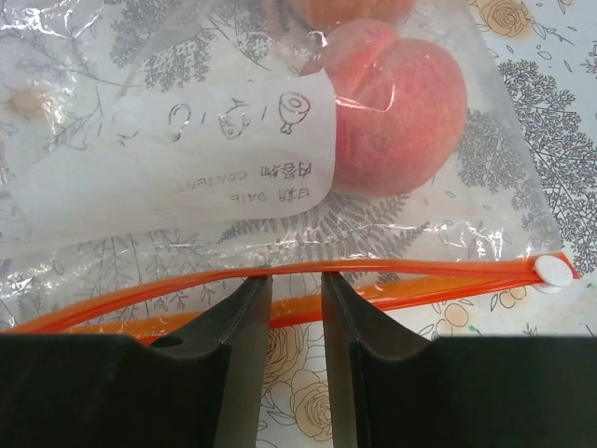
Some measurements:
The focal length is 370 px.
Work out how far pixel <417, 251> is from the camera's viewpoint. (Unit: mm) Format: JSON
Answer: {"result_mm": 191}
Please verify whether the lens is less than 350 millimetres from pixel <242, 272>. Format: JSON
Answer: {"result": true}
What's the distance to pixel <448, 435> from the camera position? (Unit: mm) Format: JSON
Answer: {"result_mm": 32}
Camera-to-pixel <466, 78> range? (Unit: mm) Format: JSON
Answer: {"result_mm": 211}
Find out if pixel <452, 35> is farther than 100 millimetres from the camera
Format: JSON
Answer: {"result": true}
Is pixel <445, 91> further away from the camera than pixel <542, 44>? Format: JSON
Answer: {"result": false}
